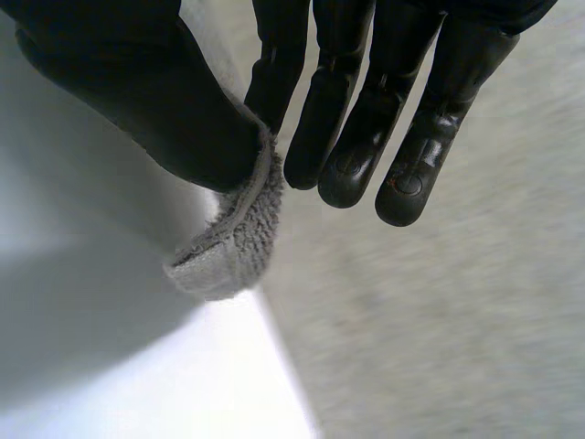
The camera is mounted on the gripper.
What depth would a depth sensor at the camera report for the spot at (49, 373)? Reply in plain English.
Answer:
About 259 millimeters from the camera.
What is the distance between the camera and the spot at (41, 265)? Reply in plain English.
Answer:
About 281 millimeters from the camera.
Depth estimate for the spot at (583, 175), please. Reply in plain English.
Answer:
Estimated at 494 millimeters.
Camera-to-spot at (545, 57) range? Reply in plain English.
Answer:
It's 507 millimeters away.
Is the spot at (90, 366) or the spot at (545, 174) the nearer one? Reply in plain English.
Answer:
That's the spot at (90, 366).
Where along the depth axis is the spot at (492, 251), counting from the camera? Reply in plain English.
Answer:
Roughly 520 millimeters from the viewpoint.
